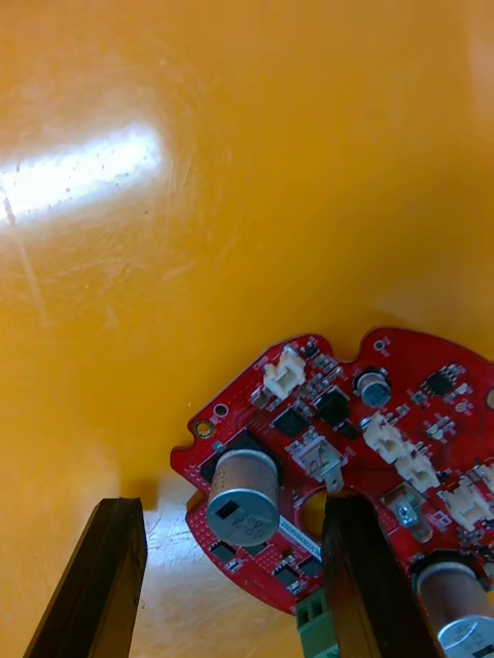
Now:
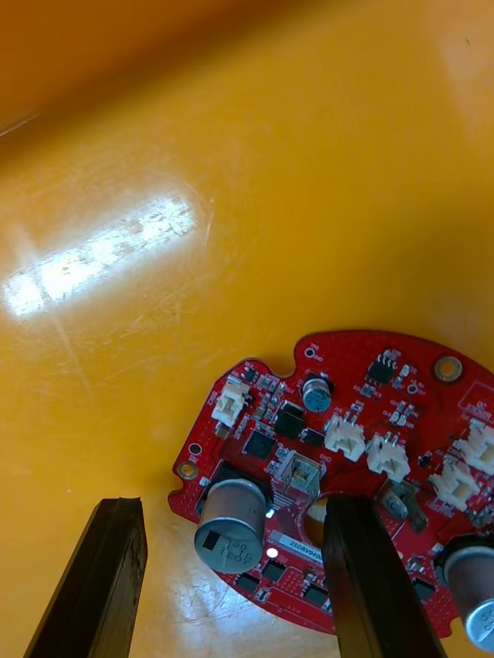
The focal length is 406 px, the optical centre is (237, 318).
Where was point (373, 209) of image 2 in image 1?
[384, 133]
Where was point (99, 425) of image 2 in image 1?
[40, 327]
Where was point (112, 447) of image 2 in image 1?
[53, 355]
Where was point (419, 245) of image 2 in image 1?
[424, 183]
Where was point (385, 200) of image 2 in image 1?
[399, 127]
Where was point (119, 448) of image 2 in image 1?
[61, 357]
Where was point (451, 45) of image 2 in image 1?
out of view
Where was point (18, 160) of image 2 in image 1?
out of view
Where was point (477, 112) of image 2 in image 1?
out of view
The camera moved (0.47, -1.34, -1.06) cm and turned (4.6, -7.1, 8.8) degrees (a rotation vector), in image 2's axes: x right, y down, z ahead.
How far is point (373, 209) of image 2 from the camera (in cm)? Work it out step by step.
Match in image 1: (384, 133)
Lens distortion: small
With the camera's turn undone = (384, 133) rotated by (-4.6, 7.1, -8.8) degrees = (408, 139)
Shift in y = 139 - 209 = -70 px
Pixels from centre = 139 - 318 = -179 px
Depth = (focal length * move down - pixels from centre * move ahead) / shift = (406 * (-1.34) - (-179) * (-1.06)) / (-70) = (-544.04 - 189.74) / (-70) = -733.78 / (-70) = 10.5 cm
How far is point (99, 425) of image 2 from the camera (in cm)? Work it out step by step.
Match in image 1: (40, 327)
Lens distortion: small
With the camera's turn undone = (40, 327) rotated by (-4.6, 7.1, -8.8) degrees = (103, 383)
Shift in y = 383 - 425 = -42 px
Pixels from centre = 383 - 318 = 65 px
Depth = (focal length * move down - pixels from centre * move ahead) / shift = (406 * (-1.34) - 65 * (-1.06)) / (-42) = (-544.04 - (-68.9)) / (-42) = -475.14 / (-42) = 11.3 cm
